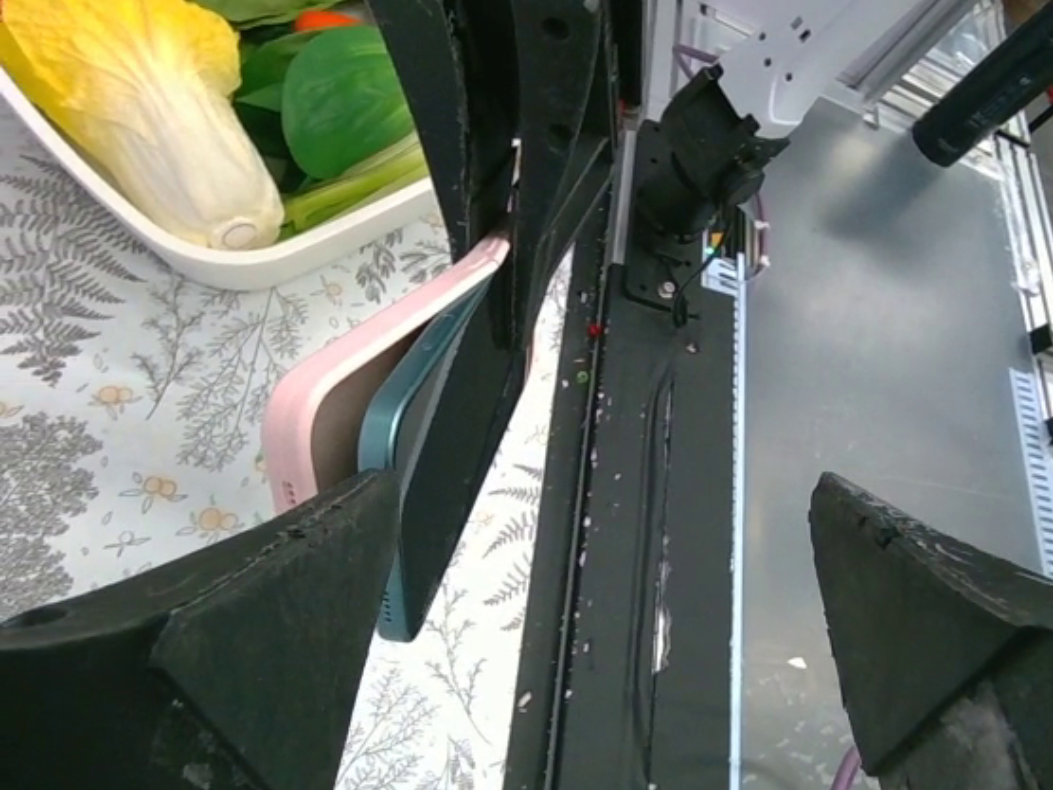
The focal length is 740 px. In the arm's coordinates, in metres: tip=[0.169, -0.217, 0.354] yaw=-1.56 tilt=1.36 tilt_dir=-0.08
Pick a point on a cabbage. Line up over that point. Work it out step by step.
Cabbage: pixel (124, 63)
Spot straight below the gripper: (378, 669)
Offset right in the image ≈ -0.200 m
Offset up in the image ≈ 0.300 m
Image right, in the arm's axes = (cos(yaw), sin(yaw)) = (cos(-1.56), sin(-1.56)) = (0.011, -1.000)
Image up, in the arm's axes = (-sin(yaw), cos(yaw)) = (1.000, 0.011)
Move = offset right · image right + offset up · image up = -0.200 · (0.011, -1.000) + 0.300 · (1.000, 0.011) = (0.298, 0.203) m
New position = tip + move = (0.169, -0.217) + (0.298, 0.203) = (0.467, -0.014) m
Distance to move = √(0.298² + 0.203²) = 0.361 m
Already lined up (within 0.02 m)? 0.361 ≥ 0.02, so no
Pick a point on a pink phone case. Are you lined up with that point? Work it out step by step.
Pink phone case: pixel (317, 404)
Spot straight below the gripper: (378, 669)
Offset right in the image ≈ -0.056 m
Offset up in the image ≈ 0.016 m
Image right, in the arm's axes = (cos(yaw), sin(yaw)) = (cos(-1.56), sin(-1.56)) = (0.011, -1.000)
Image up, in the arm's axes = (-sin(yaw), cos(yaw)) = (1.000, 0.011)
Move = offset right · image right + offset up · image up = -0.056 · (0.011, -1.000) + 0.016 · (1.000, 0.011) = (0.015, 0.056) m
New position = tip + move = (0.169, -0.217) + (0.015, 0.056) = (0.184, -0.161) m
Distance to move = √(0.015² + 0.056²) = 0.058 m
Lined up (within 0.02 m)? 0.058 ≥ 0.02, so no
